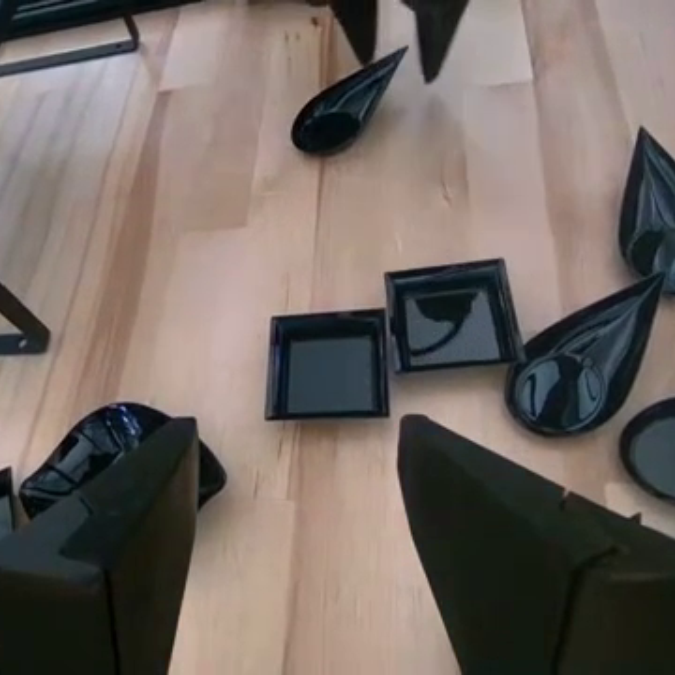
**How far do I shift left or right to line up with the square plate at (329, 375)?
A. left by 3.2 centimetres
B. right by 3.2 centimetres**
B

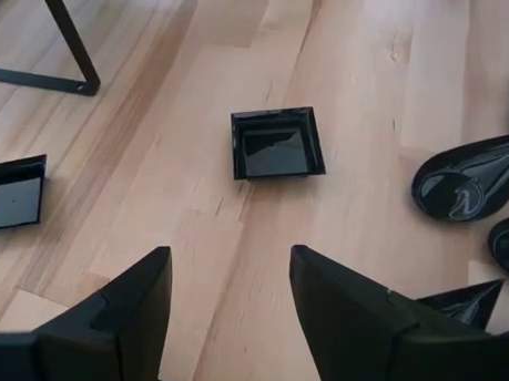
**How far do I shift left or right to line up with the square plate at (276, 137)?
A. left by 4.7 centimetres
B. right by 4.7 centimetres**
B

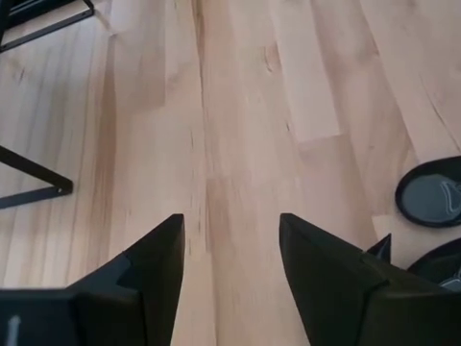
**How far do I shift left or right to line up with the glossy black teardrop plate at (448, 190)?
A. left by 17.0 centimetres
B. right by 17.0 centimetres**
B

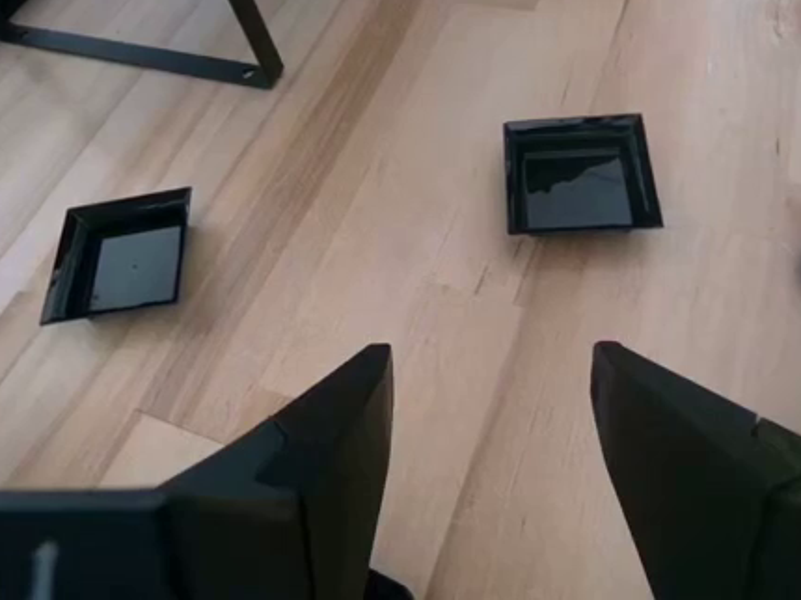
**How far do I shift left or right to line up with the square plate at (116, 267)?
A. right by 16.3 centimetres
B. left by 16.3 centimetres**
B

